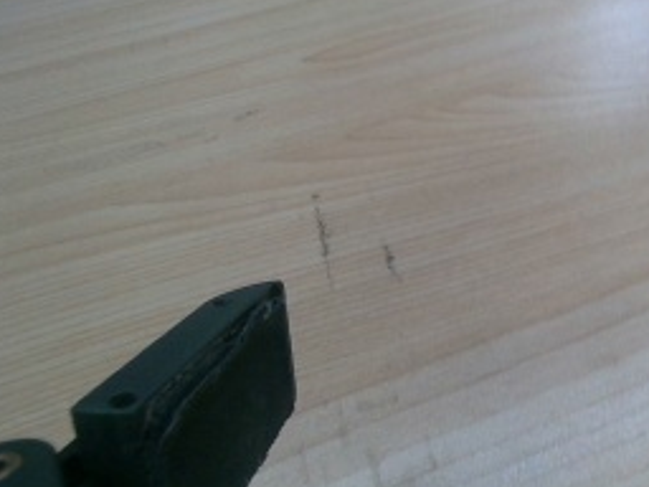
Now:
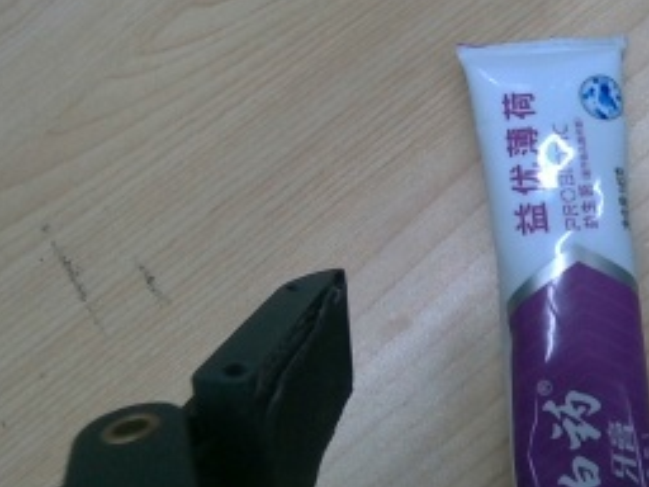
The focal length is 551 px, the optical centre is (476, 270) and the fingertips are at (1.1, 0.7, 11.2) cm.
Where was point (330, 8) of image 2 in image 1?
[599, 124]
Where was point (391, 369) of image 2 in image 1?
[592, 394]
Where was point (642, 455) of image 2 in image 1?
out of view
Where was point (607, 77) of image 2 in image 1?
out of view
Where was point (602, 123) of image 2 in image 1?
out of view
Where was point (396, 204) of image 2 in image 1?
[625, 266]
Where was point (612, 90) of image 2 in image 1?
out of view
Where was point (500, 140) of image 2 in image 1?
out of view
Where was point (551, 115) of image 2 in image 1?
out of view
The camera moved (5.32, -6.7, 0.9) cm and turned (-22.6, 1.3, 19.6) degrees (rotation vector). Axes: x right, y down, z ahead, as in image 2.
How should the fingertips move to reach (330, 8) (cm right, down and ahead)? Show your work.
In image 1: (599, 124)
Lens distortion: small
With the camera's turn undone = (599, 124) rotated by (22.6, -1.3, -19.6) degrees = (501, -189)
Disparity in y = -189 - 8 = -197 px
Pixels from centre = -189 - 270 = -459 px
Depth = (focal length · move down - pixels from centre · move ahead) / disparity = (551 · (-6.7) - (-459) · 0.9) / (-197) = (-3691.7 - (-413.1)) / (-197) = -3278.6 / (-197) = 16.6 cm
Right of the camera = (x - centre x) · depth / focal length = (330 - 476) · 16.6 / 551 = -4.4 cm
Down from the camera = (y - centre y) · depth / focal length = (8 - 270) · 16.6 / 551 = -7.9 cm
Offset = (right, down, depth) - fingertips = (-4.4, -7.9, 16.6) - (1.1, 0.7, 11.2) = (-5.5, -8.6, 5.4) cm
Between the fingers? no
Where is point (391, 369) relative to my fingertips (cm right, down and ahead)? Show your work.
In image 1: (592, 394)
Lens distortion: small
With the camera's turn undone = (592, 394) rotated by (22.6, -1.3, -19.6) degrees = (577, 134)
Disparity in y = 134 - 369 = -235 px
Pixels from centre = 134 - 270 = -136 px
Depth = (focal length · move down - pixels from centre · move ahead) / disparity = (551 · (-6.7) - (-136) · 0.9) / (-235) = (-3691.7 - (-122.4)) / (-235) = -3569.3 / (-235) = 15.2 cm
Right of the camera = (x - centre x) · depth / focal length = (391 - 476) · 15.2 / 551 = -2.3 cm
Down from the camera = (y - centre y) · depth / focal length = (369 - 270) · 15.2 / 551 = 2.7 cm
Offset = (right, down, depth) - fingertips = (-2.3, 2.7, 15.2) - (1.1, 0.7, 11.2) = (-3.4, 2.0, 4.0) cm
Between the fingers? no
